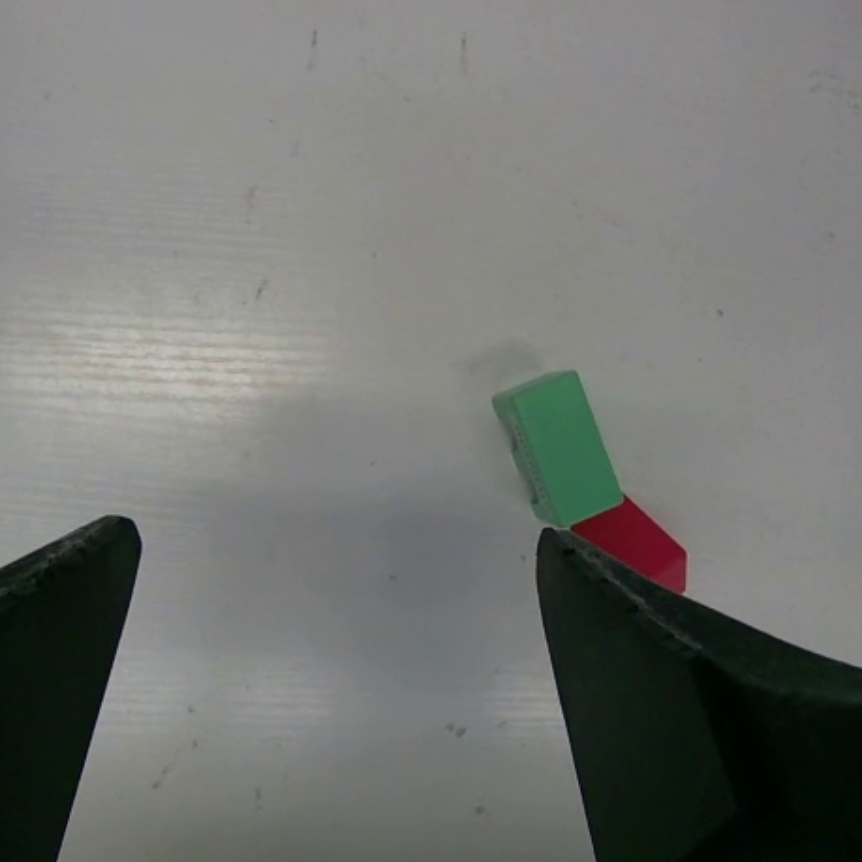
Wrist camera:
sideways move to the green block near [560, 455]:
85 mm to the right
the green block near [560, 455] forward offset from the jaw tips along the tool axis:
108 mm
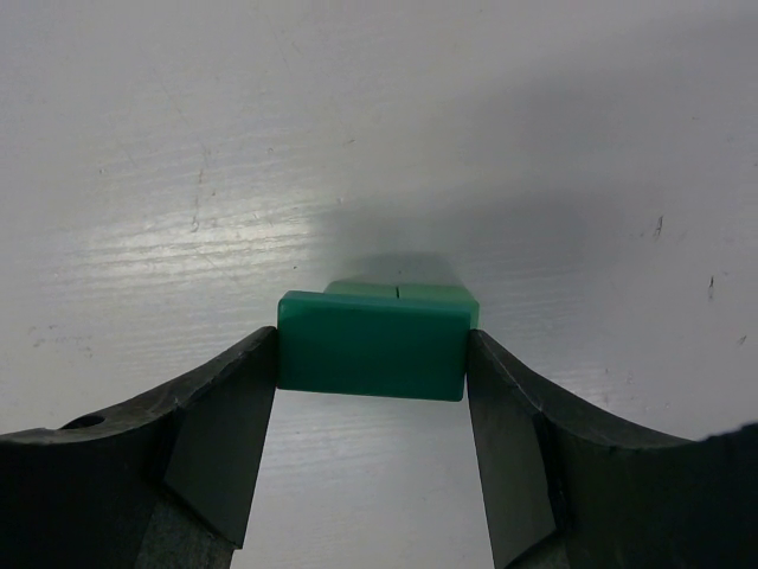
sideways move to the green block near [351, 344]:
6 mm to the left
